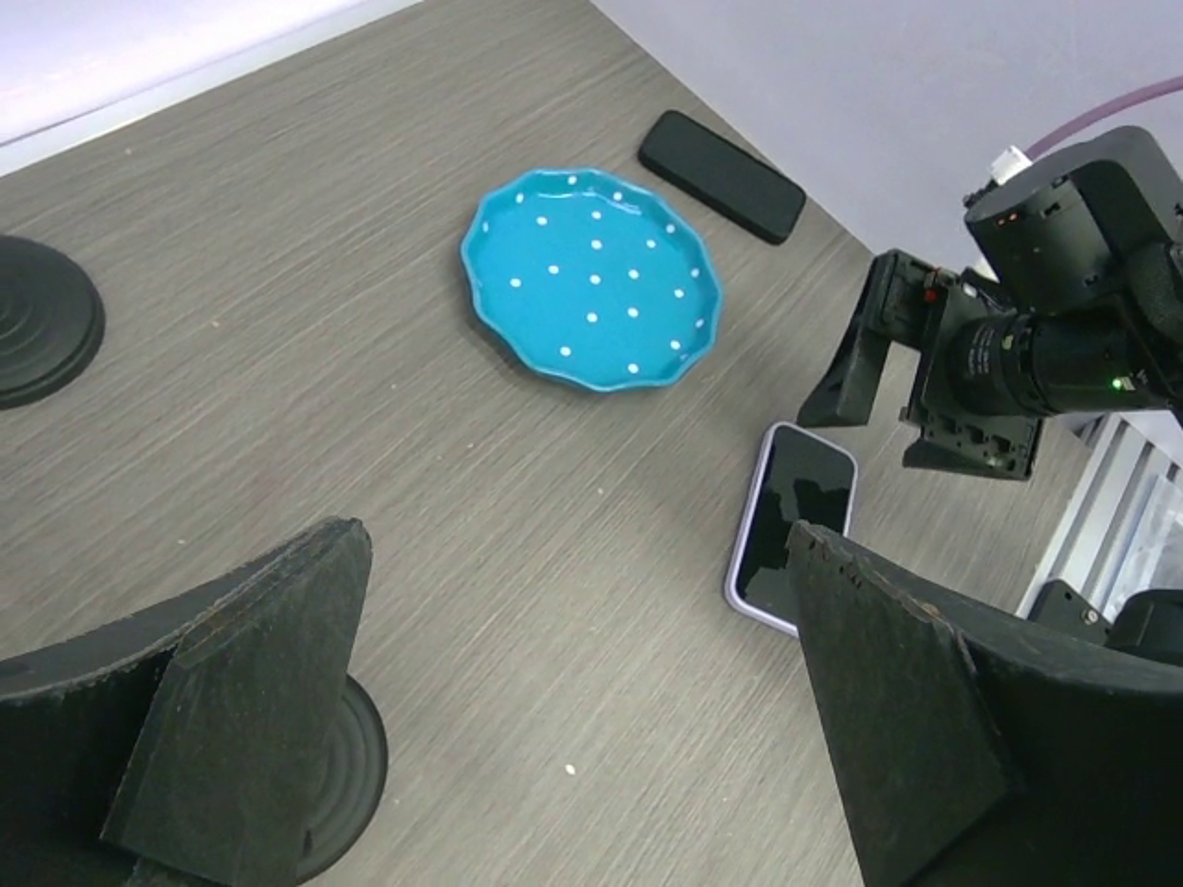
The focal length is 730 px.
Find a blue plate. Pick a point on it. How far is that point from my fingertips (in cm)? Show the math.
Where the fingertips would meet: at (577, 536), depth ~ 14.9 cm
Blue plate: at (594, 278), depth ~ 54.6 cm
Ahead = object depth - fingertip depth = 54.6 - 14.9 = 39.7 cm
Right of the fingertips ~ 0.4 cm
Down from the fingertips ~ -14.5 cm
Distance = sqrt(ahead**2 + right**2 + down**2) = sqrt(39.7**2 + 0.4**2 + (-14.5)**2) = 42.3 cm
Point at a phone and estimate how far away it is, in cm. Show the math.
Position in the image: (684, 152)
Edges: (651, 131), (795, 221)
Apparent size = sqrt((795 - 651)**2 + (221 - 131)**2) = 170 px
Real size ~ 14.9 cm
Distance from the camera = focal length * real size / apparent size = 730 * 14.9 / 170 = 64.0 cm
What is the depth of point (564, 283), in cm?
53.6
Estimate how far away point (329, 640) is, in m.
0.127
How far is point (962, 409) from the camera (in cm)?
40.3
